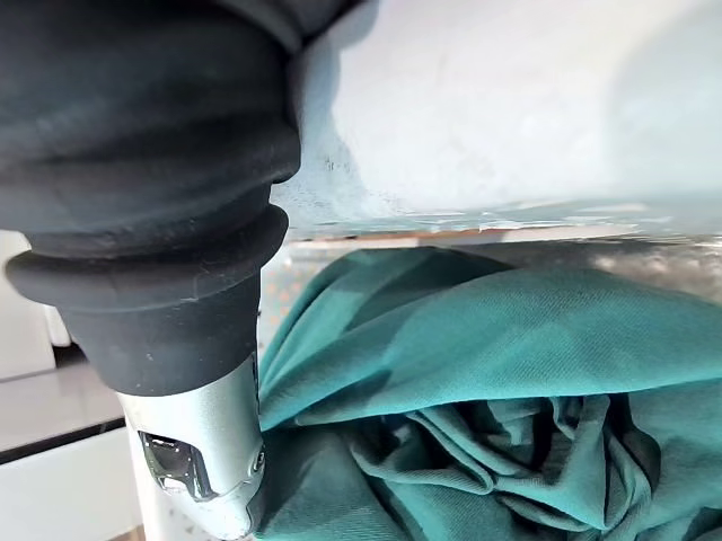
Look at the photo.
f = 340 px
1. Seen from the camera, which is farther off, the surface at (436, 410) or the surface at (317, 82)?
The surface at (436, 410)
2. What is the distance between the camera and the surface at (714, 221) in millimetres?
Approx. 61 mm
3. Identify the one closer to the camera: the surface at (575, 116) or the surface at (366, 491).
The surface at (575, 116)
